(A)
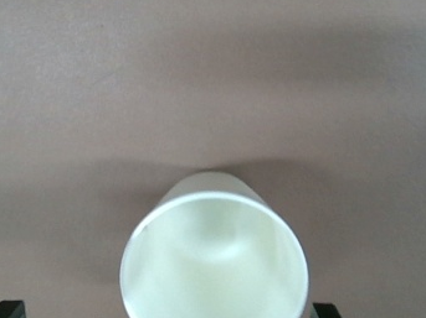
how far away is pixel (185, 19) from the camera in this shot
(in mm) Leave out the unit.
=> 256
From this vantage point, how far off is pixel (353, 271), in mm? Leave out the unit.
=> 287
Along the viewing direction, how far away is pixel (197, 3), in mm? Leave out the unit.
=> 254
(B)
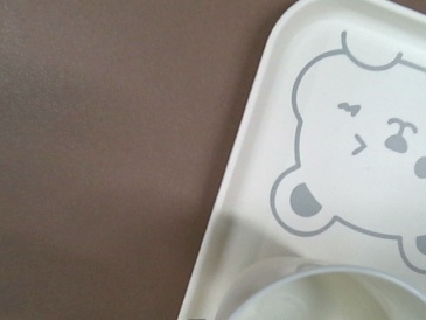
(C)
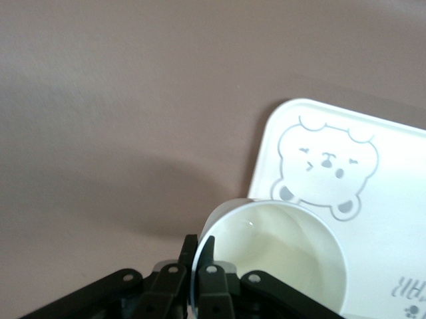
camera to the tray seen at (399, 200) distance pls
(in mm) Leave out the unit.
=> 256
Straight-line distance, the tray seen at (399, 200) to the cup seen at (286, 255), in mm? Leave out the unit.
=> 155
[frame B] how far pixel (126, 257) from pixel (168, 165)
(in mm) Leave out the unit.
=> 44
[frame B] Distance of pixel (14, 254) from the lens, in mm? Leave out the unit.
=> 193
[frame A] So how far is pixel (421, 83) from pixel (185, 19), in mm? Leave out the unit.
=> 134
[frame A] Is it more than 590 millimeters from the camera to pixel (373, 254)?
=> Nope.
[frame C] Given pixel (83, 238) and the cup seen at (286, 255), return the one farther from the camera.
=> pixel (83, 238)
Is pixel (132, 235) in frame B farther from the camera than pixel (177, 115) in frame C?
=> Nope.
